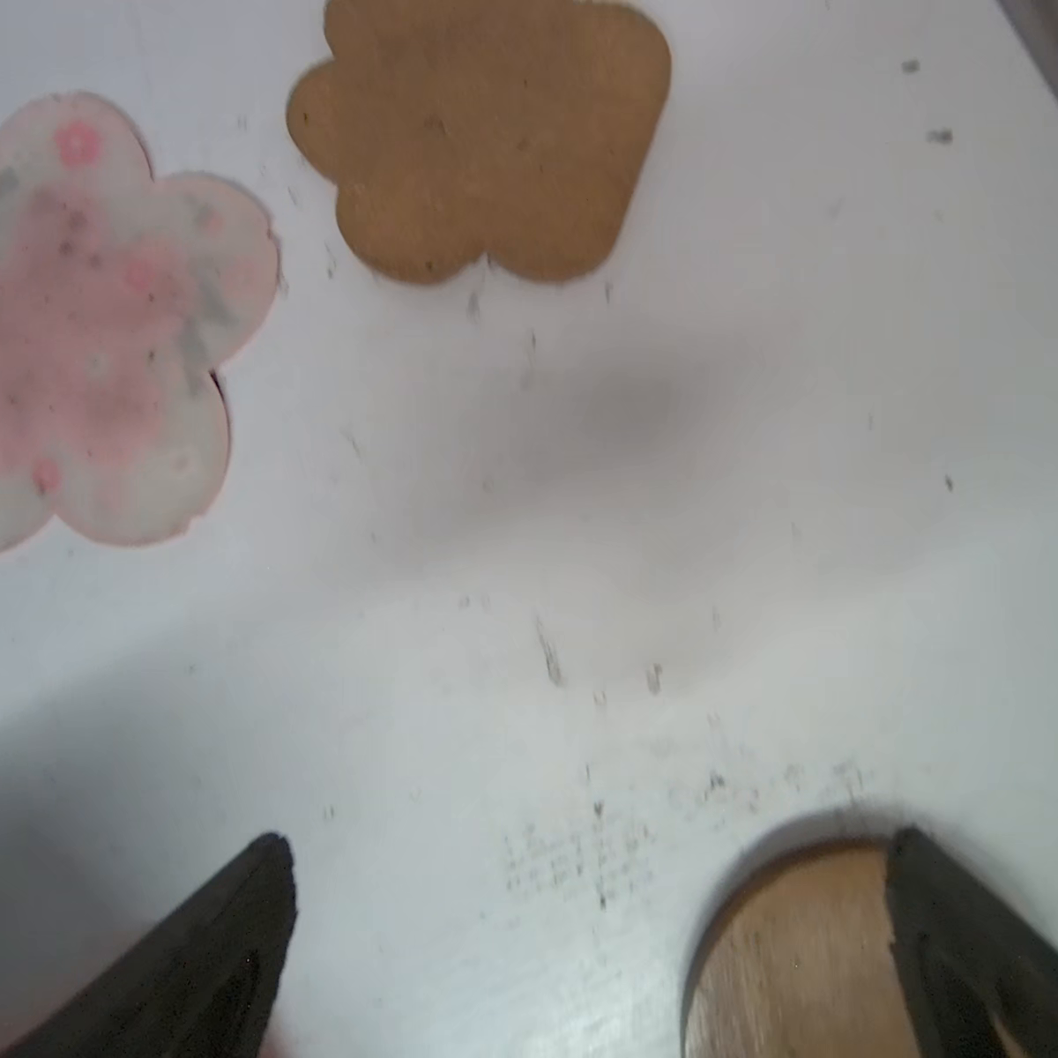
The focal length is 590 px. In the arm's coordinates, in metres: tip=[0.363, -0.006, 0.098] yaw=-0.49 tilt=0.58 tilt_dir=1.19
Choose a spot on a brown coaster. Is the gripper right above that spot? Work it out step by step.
Brown coaster: pixel (478, 112)
Going straight down, the gripper lands at: (611, 737)
Gap right in the image ≈ -0.044 m
Gap up in the image ≈ 0.187 m
Image right, in the arm's axes = (cos(yaw), sin(yaw)) = (cos(-0.49), sin(-0.49)) = (0.882, -0.471)
Image up, in the arm's axes = (-sin(yaw), cos(yaw)) = (0.471, 0.882)
Move = gap right * image right + gap up * image up = -0.044 * (0.882, -0.471) + 0.187 * (0.471, 0.882) = (0.049, 0.186) m
Goal = tip + move = (0.363, -0.006) + (0.049, 0.186) = (0.412, 0.180) m
Distance to move = sqrt(0.049^2 + 0.186^2) = 0.192 m
Lined up (within 0.02 m)? 0.192 >= 0.02, so no
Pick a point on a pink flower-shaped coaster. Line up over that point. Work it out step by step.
Pink flower-shaped coaster: pixel (48, 306)
Going straight down, the gripper lands at: (611, 737)
Gap right in the image ≈ -0.196 m
Gap up in the image ≈ 0.131 m
Image right, in the arm's axes = (cos(yaw), sin(yaw)) = (cos(-0.49), sin(-0.49)) = (0.882, -0.471)
Image up, in the arm's axes = (-sin(yaw), cos(yaw)) = (0.471, 0.882)
Move = gap right * image right + gap up * image up = -0.196 * (0.882, -0.471) + 0.131 * (0.471, 0.882) = (-0.111, 0.208) m
Goal = tip + move = (0.363, -0.006) + (-0.111, 0.208) = (0.252, 0.202) m
Distance to move = sqrt((-0.111)^2 + 0.208^2) = 0.236 m
Lined up already (within 0.02 m)? 0.236 >= 0.02, so no
